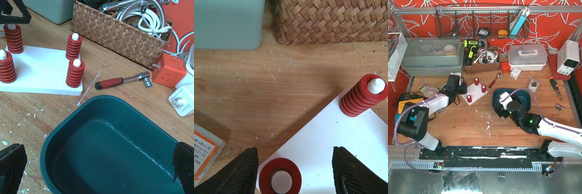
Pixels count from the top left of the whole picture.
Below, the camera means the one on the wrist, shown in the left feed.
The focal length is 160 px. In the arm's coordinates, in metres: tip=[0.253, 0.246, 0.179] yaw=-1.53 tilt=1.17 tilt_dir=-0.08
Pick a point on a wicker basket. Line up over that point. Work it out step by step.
Wicker basket: at (111, 30)
Where the gripper would land: (68, 191)
Offset right in the picture ≈ 0.057 m
Offset up in the picture ≈ 0.347 m
Picture right, in the arm's axes = (cos(yaw), sin(yaw)) = (cos(-1.53), sin(-1.53)) = (0.041, -0.999)
Picture up, in the arm's axes = (-sin(yaw), cos(yaw)) = (0.999, 0.041)
Move = offset right × picture right + offset up × picture up = 0.057 × (0.041, -0.999) + 0.347 × (0.999, 0.041) = (0.349, -0.043) m
New position = tip + move = (0.253, 0.246) + (0.349, -0.043) = (0.602, 0.203) m
Distance to move = √(0.349² + (-0.043)²) = 0.352 m
Lined up before the move (within 0.02 m)? 0.352 ≥ 0.02, so no
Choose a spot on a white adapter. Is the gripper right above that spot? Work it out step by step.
White adapter: at (188, 101)
Where the gripper would land: (68, 191)
Offset right in the picture ≈ 0.231 m
Offset up in the picture ≈ 0.172 m
Picture right, in the arm's axes = (cos(yaw), sin(yaw)) = (cos(-1.53), sin(-1.53)) = (0.041, -0.999)
Picture up, in the arm's axes = (-sin(yaw), cos(yaw)) = (0.999, 0.041)
Move = offset right × picture right + offset up × picture up = 0.231 × (0.041, -0.999) + 0.172 × (0.999, 0.041) = (0.181, -0.224) m
New position = tip + move = (0.253, 0.246) + (0.181, -0.224) = (0.434, 0.022) m
Distance to move = √(0.181² + (-0.224)²) = 0.288 m
Lined up (within 0.02 m)? 0.288 ≥ 0.02, so no
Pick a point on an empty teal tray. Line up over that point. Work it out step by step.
Empty teal tray: at (62, 133)
Where the gripper would land: (68, 191)
Offset right in the picture ≈ -0.021 m
Offset up in the picture ≈ 0.064 m
Picture right, in the arm's axes = (cos(yaw), sin(yaw)) = (cos(-1.53), sin(-1.53)) = (0.041, -0.999)
Picture up, in the arm's axes = (-sin(yaw), cos(yaw)) = (0.999, 0.041)
Move = offset right × picture right + offset up × picture up = -0.021 × (0.041, -0.999) + 0.064 × (0.999, 0.041) = (0.063, 0.024) m
New position = tip + move = (0.253, 0.246) + (0.063, 0.024) = (0.316, 0.270) m
Distance to move = √(0.063² + 0.024²) = 0.067 m
Lined up before the move (within 0.02 m)? 0.067 ≥ 0.02, so no
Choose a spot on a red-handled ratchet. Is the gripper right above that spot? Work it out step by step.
Red-handled ratchet: at (121, 81)
Where the gripper would land: (68, 191)
Offset right in the picture ≈ 0.091 m
Offset up in the picture ≈ 0.218 m
Picture right, in the arm's axes = (cos(yaw), sin(yaw)) = (cos(-1.53), sin(-1.53)) = (0.041, -0.999)
Picture up, in the arm's axes = (-sin(yaw), cos(yaw)) = (0.999, 0.041)
Move = offset right × picture right + offset up × picture up = 0.091 × (0.041, -0.999) + 0.218 × (0.999, 0.041) = (0.222, -0.082) m
New position = tip + move = (0.253, 0.246) + (0.222, -0.082) = (0.475, 0.164) m
Distance to move = √(0.222² + (-0.082)²) = 0.237 m
Lined up (within 0.02 m)? 0.237 ≥ 0.02, so no
